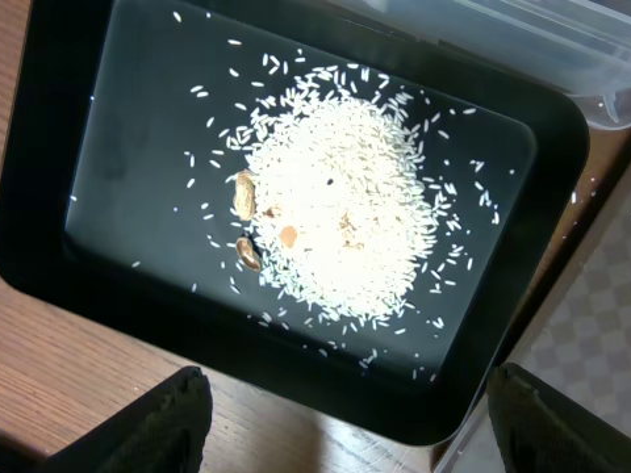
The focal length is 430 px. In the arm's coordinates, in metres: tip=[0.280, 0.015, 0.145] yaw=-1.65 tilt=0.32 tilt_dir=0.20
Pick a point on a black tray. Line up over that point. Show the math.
Black tray: pixel (69, 243)
Going straight down, the gripper lands at: (367, 256)
Gap right in the picture ≈ -0.189 m
Gap up in the picture ≈ 0.001 m
Picture right, in the arm's axes = (cos(yaw), sin(yaw)) = (cos(-1.65), sin(-1.65)) = (-0.079, -0.997)
Picture up, in the arm's axes = (-sin(yaw), cos(yaw)) = (0.997, -0.079)
Move = gap right × picture right + gap up × picture up = -0.189 × (-0.079, -0.997) + 0.001 × (0.997, -0.079) = (0.016, 0.188) m
Target = tip + move = (0.280, 0.015) + (0.016, 0.188) = (0.296, 0.203) m
Distance to move = √(0.016² + 0.188²) = 0.189 m
Lined up to begin with (within 0.02 m)? 0.189 ≥ 0.02, so no
